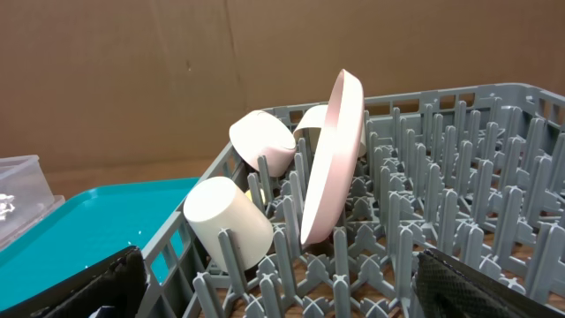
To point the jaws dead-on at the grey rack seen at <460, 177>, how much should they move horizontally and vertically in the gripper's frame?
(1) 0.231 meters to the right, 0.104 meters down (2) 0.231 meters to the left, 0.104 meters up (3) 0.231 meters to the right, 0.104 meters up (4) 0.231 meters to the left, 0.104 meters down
1
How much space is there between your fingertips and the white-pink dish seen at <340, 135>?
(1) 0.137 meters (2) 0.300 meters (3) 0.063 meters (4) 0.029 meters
1
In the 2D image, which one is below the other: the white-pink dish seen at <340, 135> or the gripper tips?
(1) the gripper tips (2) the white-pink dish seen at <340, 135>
1
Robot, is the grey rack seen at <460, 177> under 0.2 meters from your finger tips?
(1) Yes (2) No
2
